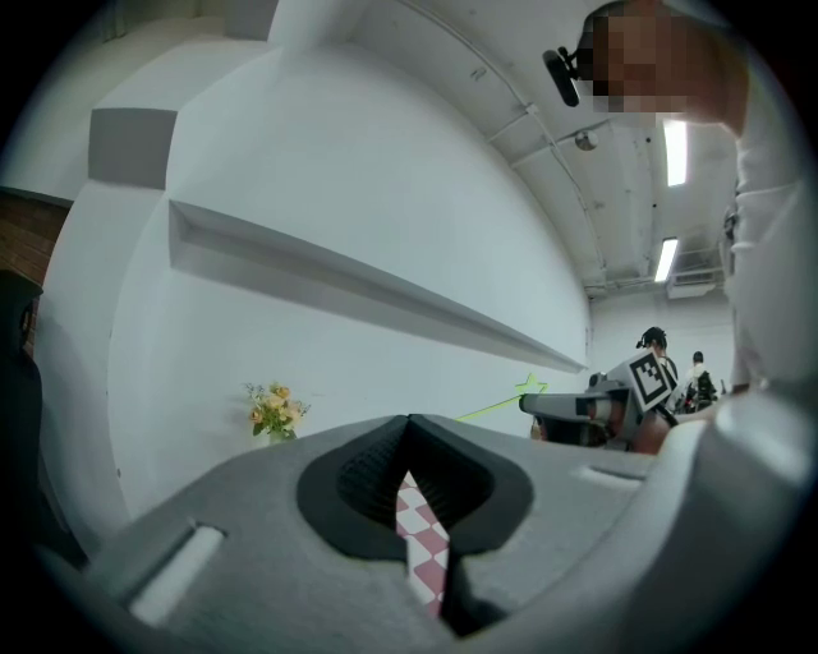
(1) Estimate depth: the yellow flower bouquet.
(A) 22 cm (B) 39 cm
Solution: (B) 39 cm
